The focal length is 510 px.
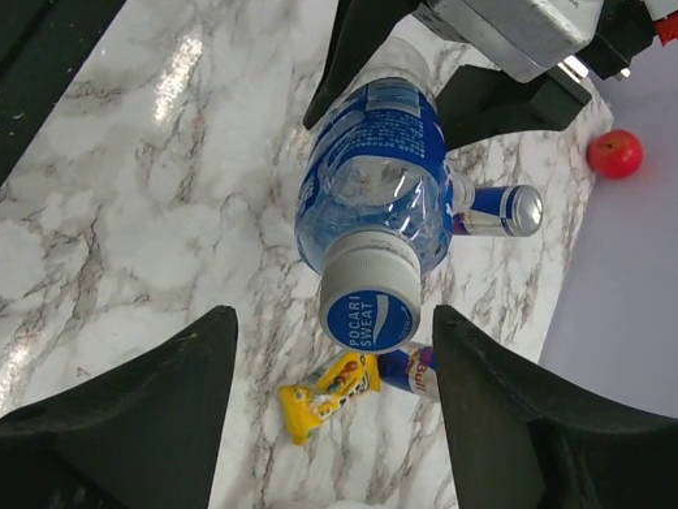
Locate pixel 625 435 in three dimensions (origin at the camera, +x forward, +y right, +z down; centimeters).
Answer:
(4.2, 2.4, 1.5)

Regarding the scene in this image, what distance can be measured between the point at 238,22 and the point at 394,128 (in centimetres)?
34.0

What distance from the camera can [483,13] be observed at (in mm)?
132

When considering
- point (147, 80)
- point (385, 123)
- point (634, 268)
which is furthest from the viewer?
point (634, 268)

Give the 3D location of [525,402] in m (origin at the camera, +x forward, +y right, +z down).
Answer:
(0.077, 0.029, 0.023)

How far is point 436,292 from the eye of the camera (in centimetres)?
62.7

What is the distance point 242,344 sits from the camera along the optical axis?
0.471m

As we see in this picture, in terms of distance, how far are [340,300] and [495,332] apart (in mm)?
611

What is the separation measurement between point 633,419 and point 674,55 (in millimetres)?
922

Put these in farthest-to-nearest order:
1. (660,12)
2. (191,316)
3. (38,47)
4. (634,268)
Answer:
(634,268), (191,316), (38,47), (660,12)

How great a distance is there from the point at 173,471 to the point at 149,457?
1.3 cm

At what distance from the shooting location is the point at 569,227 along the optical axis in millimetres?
813

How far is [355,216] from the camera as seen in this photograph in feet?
0.525

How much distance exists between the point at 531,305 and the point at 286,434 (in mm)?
436

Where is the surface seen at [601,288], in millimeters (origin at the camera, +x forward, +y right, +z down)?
(771, 404, 52)

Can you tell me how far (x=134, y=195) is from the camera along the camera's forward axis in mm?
408

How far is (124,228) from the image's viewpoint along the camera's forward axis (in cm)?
40.4

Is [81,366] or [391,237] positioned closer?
[391,237]

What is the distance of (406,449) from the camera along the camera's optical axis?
2.000 ft

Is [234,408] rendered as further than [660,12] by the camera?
Yes

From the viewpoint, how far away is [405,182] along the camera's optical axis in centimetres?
15.9

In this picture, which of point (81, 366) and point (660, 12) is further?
point (81, 366)

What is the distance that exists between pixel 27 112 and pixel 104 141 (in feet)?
0.171
